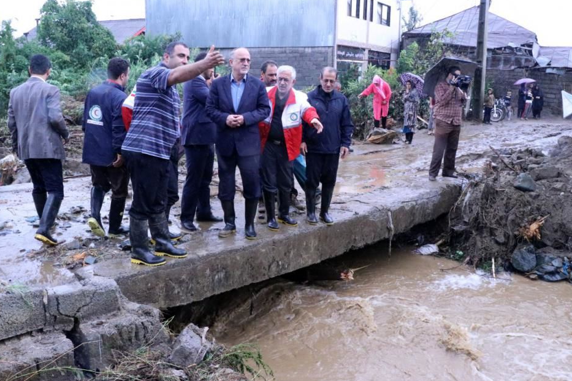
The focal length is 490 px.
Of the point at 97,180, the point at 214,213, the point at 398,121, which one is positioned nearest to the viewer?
the point at 97,180

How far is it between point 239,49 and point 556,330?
13.4ft

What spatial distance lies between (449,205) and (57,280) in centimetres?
534

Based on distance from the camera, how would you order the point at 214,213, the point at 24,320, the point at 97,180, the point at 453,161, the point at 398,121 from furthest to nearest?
the point at 398,121 → the point at 453,161 → the point at 214,213 → the point at 97,180 → the point at 24,320

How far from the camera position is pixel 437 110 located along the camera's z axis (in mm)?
7124

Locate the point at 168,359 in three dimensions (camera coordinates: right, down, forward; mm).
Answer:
(-787, 1137, 3340)

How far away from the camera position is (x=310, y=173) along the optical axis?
5071 mm

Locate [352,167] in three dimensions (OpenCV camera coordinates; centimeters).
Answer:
(125, -43, 932)

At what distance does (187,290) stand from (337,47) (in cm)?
1643

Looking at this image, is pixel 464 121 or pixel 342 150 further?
pixel 464 121

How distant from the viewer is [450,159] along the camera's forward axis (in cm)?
740

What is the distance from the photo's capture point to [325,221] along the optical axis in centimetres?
531

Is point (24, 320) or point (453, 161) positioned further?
point (453, 161)

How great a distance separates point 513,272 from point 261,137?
12.4 feet

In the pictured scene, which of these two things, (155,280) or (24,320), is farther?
(155,280)

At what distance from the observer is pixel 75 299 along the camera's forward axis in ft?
10.9

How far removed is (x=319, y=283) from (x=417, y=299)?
1.14 metres

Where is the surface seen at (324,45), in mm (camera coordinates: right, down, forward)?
(1454, -5534, 18820)

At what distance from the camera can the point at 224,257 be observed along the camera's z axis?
172 inches

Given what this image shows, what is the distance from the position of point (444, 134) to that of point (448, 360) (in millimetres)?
3659

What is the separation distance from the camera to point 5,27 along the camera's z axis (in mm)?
15036

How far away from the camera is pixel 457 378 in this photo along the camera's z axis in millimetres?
4129

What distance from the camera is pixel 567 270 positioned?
6.03m
